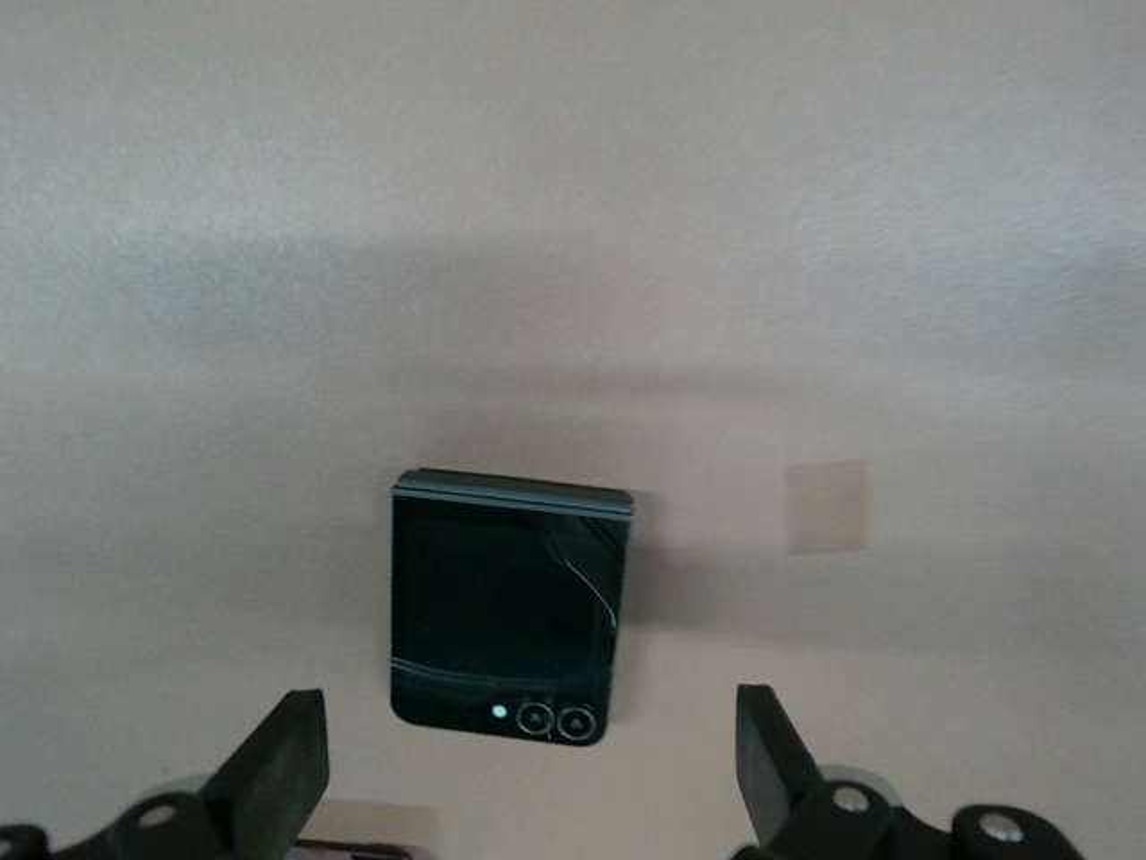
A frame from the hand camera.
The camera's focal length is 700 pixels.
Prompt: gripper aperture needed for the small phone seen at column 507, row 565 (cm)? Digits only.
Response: 7.0

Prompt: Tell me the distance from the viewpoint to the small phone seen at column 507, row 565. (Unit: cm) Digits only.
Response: 20.9

